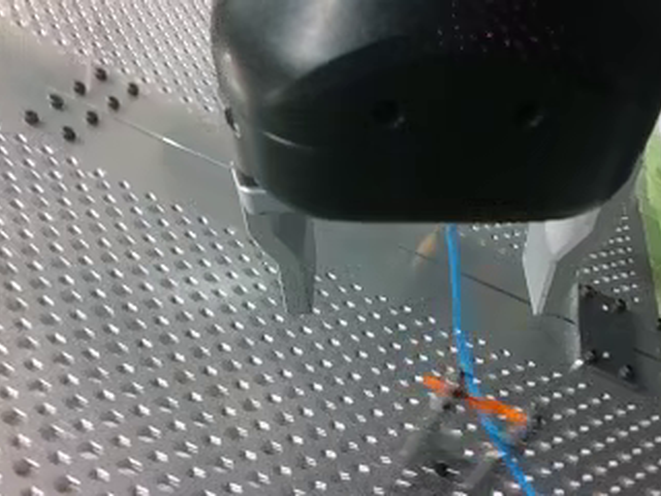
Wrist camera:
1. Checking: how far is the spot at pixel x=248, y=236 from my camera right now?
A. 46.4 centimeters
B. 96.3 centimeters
A
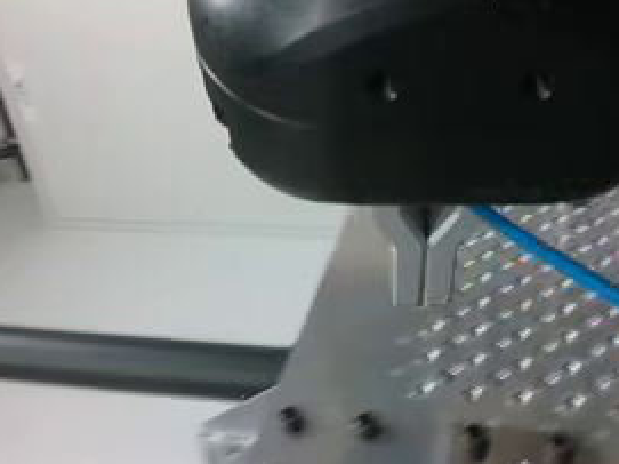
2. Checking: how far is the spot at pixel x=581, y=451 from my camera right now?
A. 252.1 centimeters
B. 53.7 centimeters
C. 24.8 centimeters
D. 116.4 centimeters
C
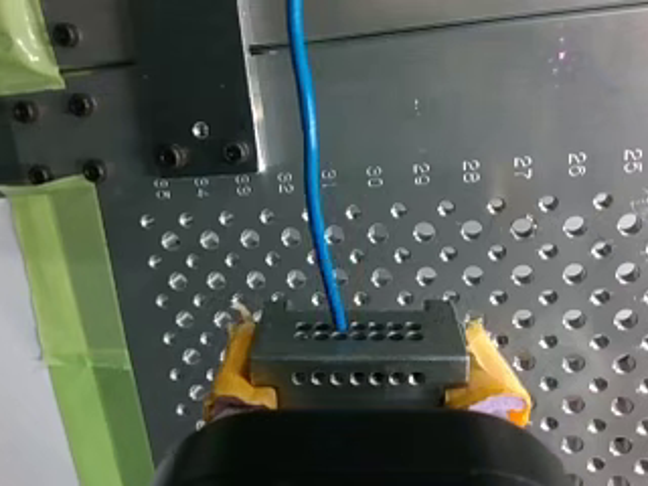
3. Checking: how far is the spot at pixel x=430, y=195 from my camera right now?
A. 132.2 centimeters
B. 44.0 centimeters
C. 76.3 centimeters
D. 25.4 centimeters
D
